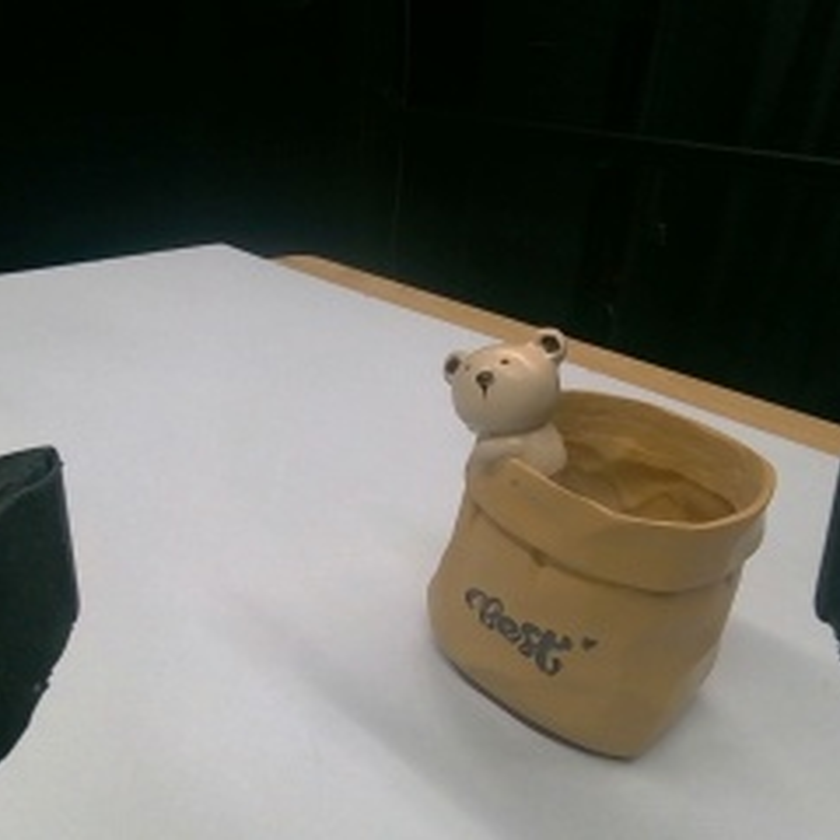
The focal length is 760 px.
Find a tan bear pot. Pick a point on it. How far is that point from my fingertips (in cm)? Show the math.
Where the fingertips would meet: at (433, 478), depth ≈ 11.2 cm
Tan bear pot: at (589, 575), depth ≈ 18.2 cm
Ahead = object depth − fingertip depth = 18.2 − 11.2 = 7.0 cm
Right of the fingertips ≈ 4.3 cm
Down from the fingertips ≈ 2.8 cm
Straight-line distance = √(ahead² + right² + down²) = √(7.0² + 4.3² + 2.8²) = 8.7 cm
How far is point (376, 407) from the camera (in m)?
0.403
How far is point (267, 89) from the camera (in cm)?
123.4
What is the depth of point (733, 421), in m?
0.418
